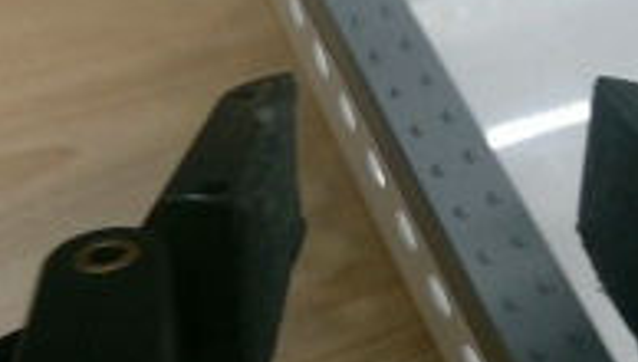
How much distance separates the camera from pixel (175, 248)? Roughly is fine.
Looking through the camera, pixel (175, 248) is about 8 centimetres away.

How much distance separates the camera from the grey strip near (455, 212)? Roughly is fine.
Looking through the camera, the grey strip near (455, 212) is about 9 centimetres away.

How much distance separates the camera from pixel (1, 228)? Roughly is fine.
Looking through the camera, pixel (1, 228) is about 17 centimetres away.

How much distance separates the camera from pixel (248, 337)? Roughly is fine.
Looking through the camera, pixel (248, 337) is about 8 centimetres away.

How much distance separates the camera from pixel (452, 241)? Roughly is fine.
Looking through the camera, pixel (452, 241) is about 8 centimetres away.

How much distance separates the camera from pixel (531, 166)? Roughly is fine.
Looking through the camera, pixel (531, 166) is about 18 centimetres away.

